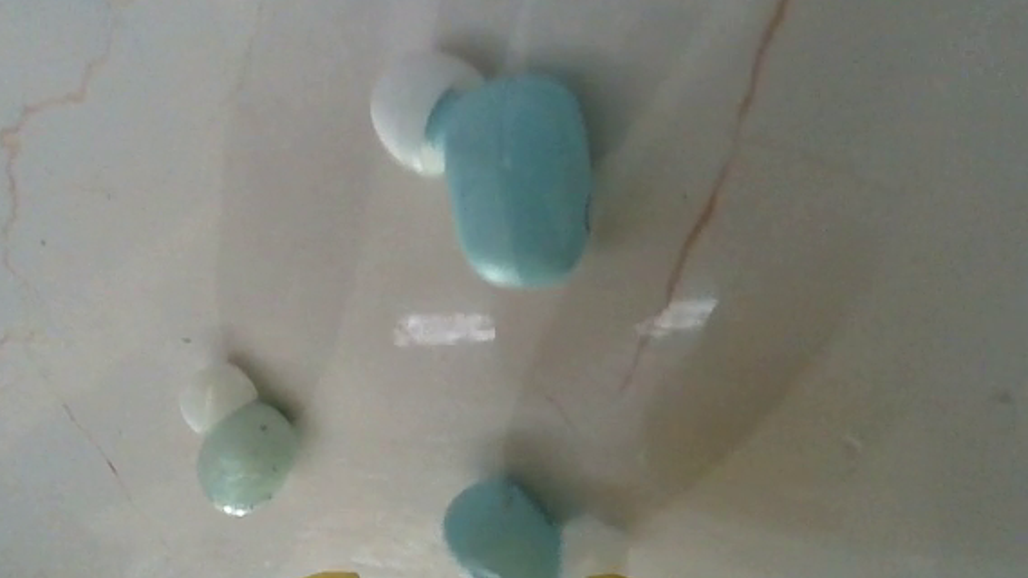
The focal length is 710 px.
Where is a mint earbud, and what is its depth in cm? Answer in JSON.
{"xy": [246, 457], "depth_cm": 11.4}
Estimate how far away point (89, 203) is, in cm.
11.2
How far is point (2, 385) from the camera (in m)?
0.16
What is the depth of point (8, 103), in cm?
10.7
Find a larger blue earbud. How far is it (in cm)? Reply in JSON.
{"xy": [514, 177], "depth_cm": 6.8}
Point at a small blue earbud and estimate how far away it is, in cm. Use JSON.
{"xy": [503, 544], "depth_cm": 10.3}
